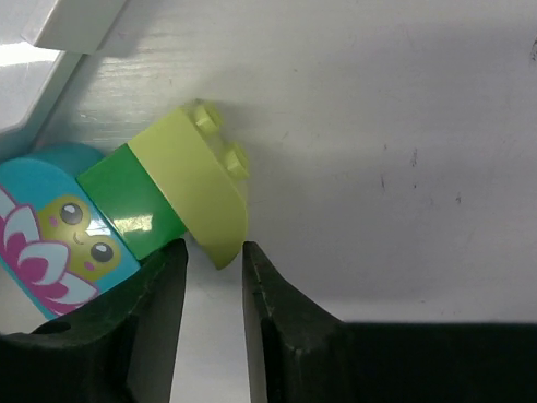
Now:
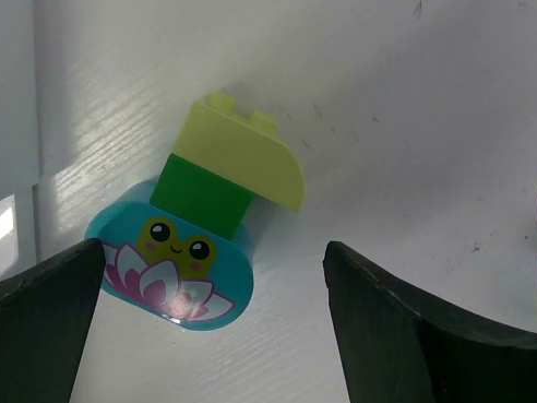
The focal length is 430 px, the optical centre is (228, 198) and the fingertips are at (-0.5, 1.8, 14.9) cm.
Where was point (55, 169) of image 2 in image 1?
[114, 51]
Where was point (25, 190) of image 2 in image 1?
[76, 54]
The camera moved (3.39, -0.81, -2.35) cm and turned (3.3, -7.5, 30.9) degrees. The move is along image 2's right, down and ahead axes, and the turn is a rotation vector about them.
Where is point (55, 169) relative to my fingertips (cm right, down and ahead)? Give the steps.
In image 1: (114, 51)
Lens distortion: small
Corrected for the turn = (114, 51) rotated by (-3.3, 7.5, -30.9) degrees = (122, 142)
Shift in x = 122 − 55 = 67 px
Pixels from centre = 122 − 228 = -106 px
Depth = (focal length × move right − pixels from centre × move ahead) ÷ shift = (430 × 3.39 − (-106) × (-2.35)) ÷ 67 = (1457.7 − 249.1) ÷ 67 = 1208.6 ÷ 67 = 18.0 cm
Right of the camera = (x − centre x) × depth ÷ focal length = (55 − 228) × 18.0 ÷ 430 = -7.2 cm
Down from the camera = (y − centre y) × depth ÷ focal length = (169 − 198) × 18.0 ÷ 430 = -1.2 cm
From the fingertips = (right, down, depth) − fingertips = (-7.2, -1.2, 18.0) − (-0.5, 1.8, 14.9) = (-6.7, -3.0, 3.1) cm
Between the fingers? no
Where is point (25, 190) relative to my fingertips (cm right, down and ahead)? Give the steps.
In image 1: (76, 54)
Lens distortion: small
Corrected for the turn = (76, 54) rotated by (-3.3, 7.5, -30.9) degrees = (93, 164)
Shift in x = 93 − 25 = 68 px
Pixels from centre = 93 − 228 = -135 px
Depth = (focal length × move right − pixels from centre × move ahead) ÷ shift = (430 × 3.39 − (-135) × (-2.35)) ÷ 68 = (1457.7 − 317.25) ÷ 68 = 1140.45 ÷ 68 = 16.8 cm
Right of the camera = (x − centre x) × depth ÷ focal length = (25 − 228) × 16.8 ÷ 430 = -7.9 cm
Down from the camera = (y − centre y) × depth ÷ focal length = (190 − 198) × 16.8 ÷ 430 = -0.3 cm
From the fingertips = (right, down, depth) − fingertips = (-7.9, -0.3, 16.8) − (-0.5, 1.8, 14.9) = (-7.4, -2.1, 1.9) cm
Between the fingers? no
